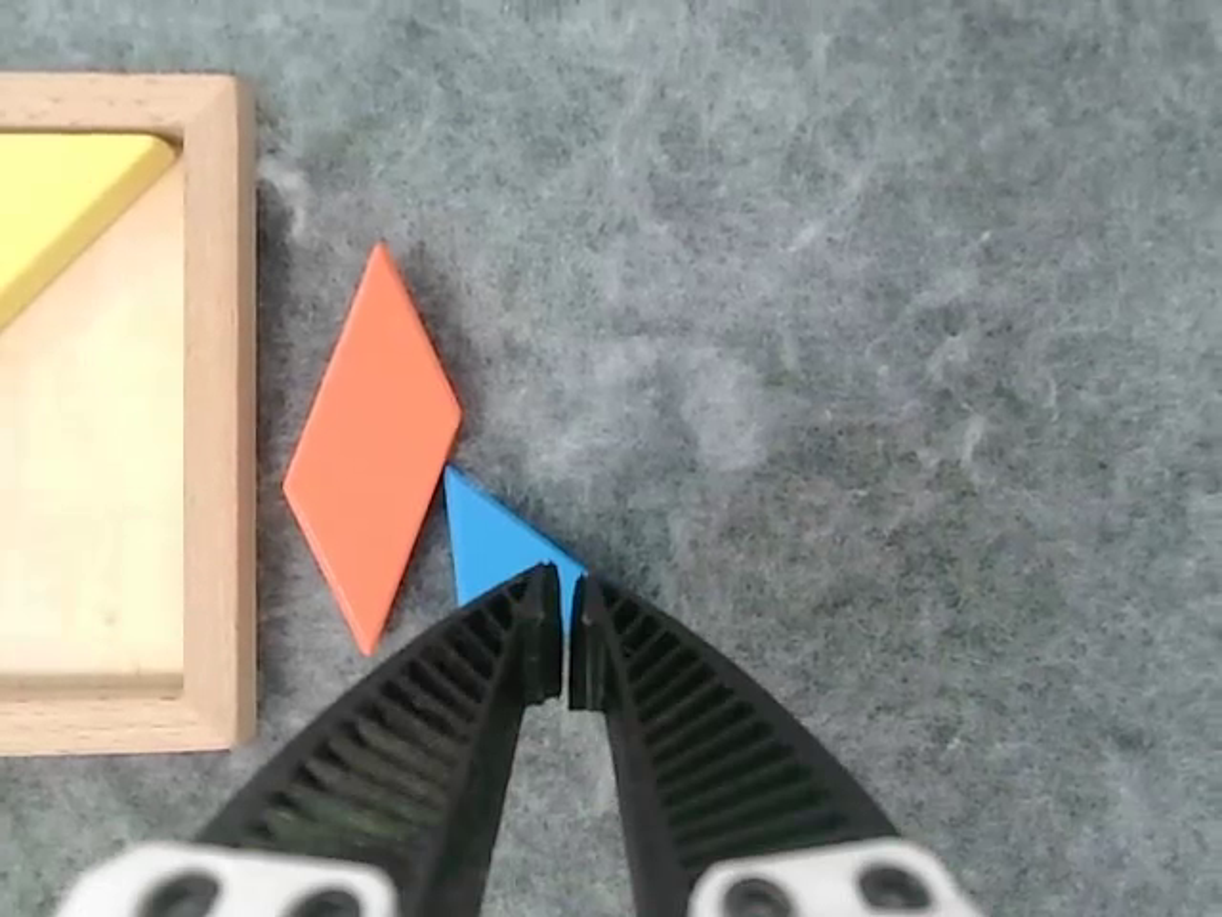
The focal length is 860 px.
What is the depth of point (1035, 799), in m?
0.17
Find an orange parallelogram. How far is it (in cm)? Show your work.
Pixel: (371, 444)
Edge pixels: (303, 423), (439, 474)
Apparent size = sqrt((439 - 303)^2 + (474 - 423)^2) = 145 px
Real size ≈ 2.6 cm
Depth = focal length * real size / apparent size = 860 * 2.6 / 145 = 15.4 cm
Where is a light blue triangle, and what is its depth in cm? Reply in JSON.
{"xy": [495, 545], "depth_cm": 16.0}
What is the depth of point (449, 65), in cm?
16.7
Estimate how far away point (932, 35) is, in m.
0.17
